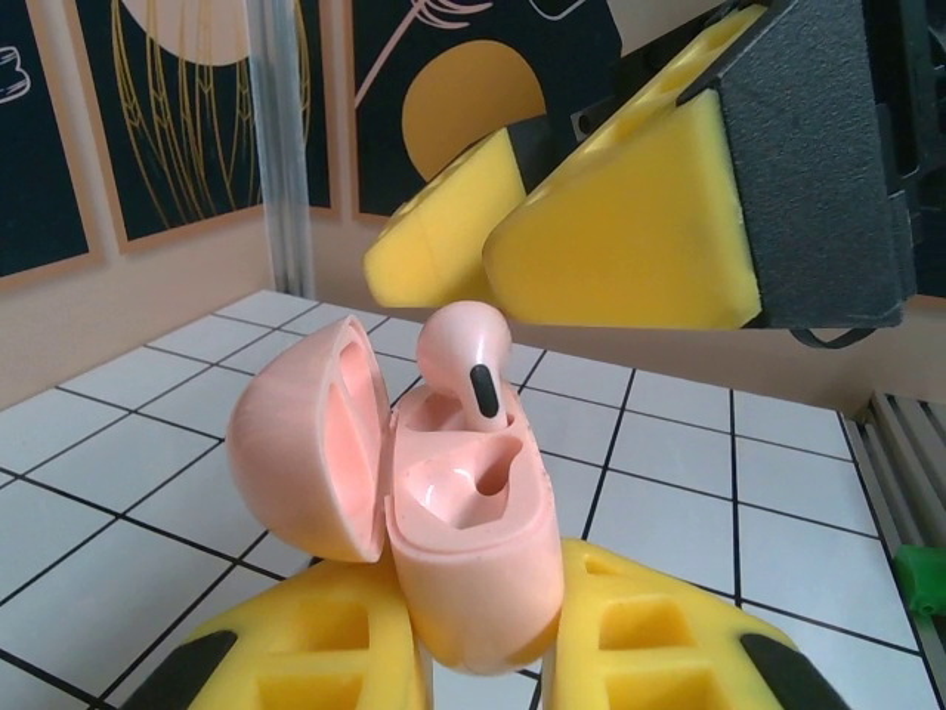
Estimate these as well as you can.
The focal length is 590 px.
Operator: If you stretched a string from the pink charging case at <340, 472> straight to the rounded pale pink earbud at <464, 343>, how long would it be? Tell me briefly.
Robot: Close to 2.4 cm.
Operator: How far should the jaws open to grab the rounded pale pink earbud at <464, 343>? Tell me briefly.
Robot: About 1.2 cm across.
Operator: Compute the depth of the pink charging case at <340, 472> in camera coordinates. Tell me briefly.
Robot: Close to 7.0 cm.
